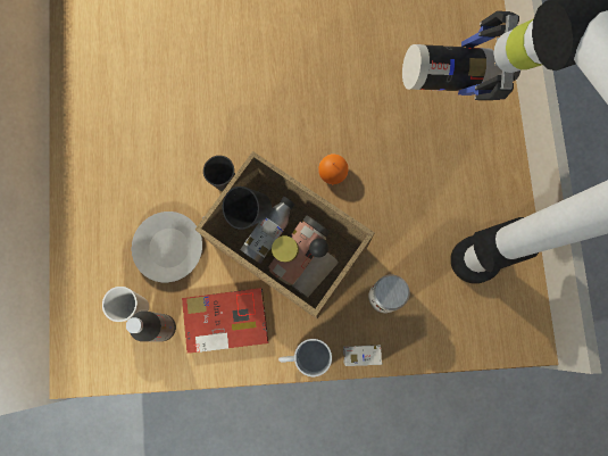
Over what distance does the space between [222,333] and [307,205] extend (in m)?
0.345

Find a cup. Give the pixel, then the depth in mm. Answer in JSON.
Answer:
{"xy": [246, 207], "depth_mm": 1034}

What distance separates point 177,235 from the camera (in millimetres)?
1153

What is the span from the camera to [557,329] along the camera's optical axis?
1.062m

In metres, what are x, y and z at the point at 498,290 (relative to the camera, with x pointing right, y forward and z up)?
(0.434, 1.103, -0.143)

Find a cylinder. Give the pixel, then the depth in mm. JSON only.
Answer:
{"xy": [285, 249], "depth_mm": 977}

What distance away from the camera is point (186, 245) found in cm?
114.7

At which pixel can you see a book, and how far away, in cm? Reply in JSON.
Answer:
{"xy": [224, 321], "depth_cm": 108.4}

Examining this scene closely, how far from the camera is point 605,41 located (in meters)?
0.559

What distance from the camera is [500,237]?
2.874ft

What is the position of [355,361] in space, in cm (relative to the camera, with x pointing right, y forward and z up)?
(10.5, 100.4, -27.9)

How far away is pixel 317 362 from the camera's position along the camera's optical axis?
1076 millimetres

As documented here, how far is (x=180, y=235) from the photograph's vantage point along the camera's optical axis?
3.783ft

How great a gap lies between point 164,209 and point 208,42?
17.39 inches

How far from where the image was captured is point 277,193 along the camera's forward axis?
116.9 centimetres

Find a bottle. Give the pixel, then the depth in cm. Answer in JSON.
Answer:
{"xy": [151, 326], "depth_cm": 97.0}
